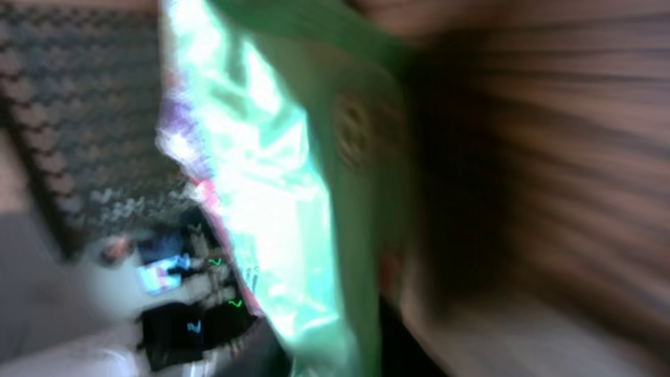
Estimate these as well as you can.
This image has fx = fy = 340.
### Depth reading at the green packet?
6.5 cm

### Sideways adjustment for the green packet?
Left by 0.8 cm

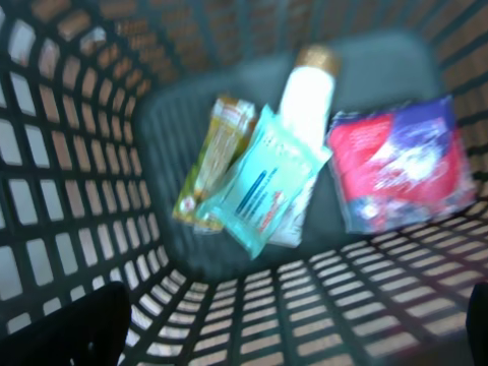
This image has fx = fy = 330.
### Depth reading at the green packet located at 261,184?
32.3 cm

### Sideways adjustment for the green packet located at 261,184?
Left by 3.1 cm

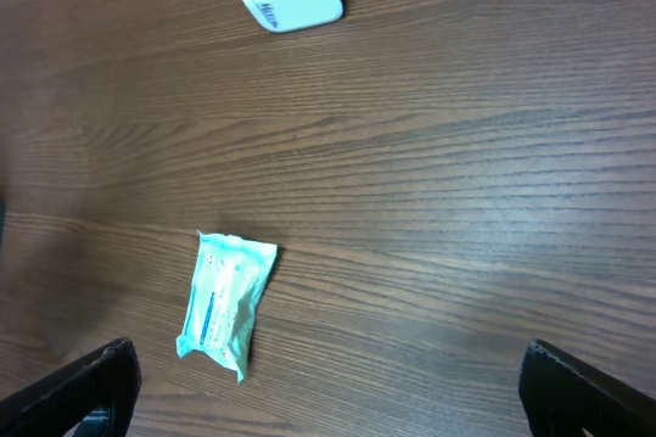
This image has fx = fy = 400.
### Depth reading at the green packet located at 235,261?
37.0 cm

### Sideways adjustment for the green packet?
Left by 8.8 cm

